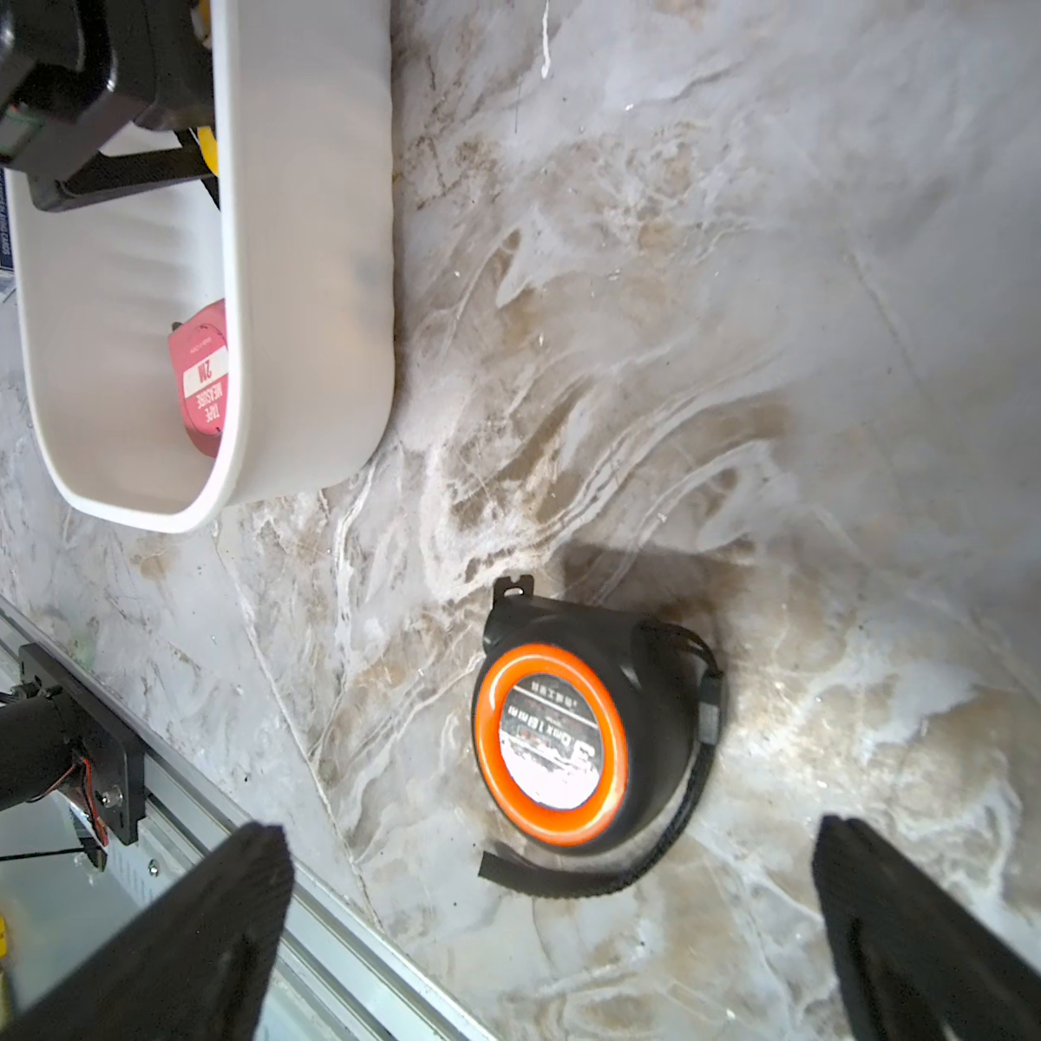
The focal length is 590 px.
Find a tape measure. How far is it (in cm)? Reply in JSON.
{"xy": [593, 717], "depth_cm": 13.4}
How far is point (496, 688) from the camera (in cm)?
14.9
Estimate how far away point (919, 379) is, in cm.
12.2
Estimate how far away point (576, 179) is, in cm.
16.3
